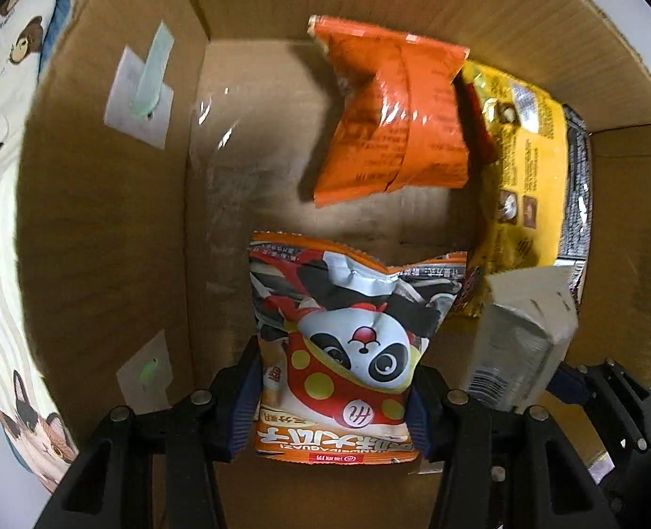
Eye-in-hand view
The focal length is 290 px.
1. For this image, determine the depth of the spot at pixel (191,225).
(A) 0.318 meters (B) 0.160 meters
B
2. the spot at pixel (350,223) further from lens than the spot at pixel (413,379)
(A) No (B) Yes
B
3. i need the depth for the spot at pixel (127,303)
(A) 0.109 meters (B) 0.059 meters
A
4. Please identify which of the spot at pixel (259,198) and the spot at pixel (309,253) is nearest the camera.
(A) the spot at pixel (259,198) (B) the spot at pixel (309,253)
B
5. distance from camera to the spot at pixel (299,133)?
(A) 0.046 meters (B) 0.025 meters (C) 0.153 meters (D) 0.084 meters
C
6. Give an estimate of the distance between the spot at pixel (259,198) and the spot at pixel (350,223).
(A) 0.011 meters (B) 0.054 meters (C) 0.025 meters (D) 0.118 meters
B
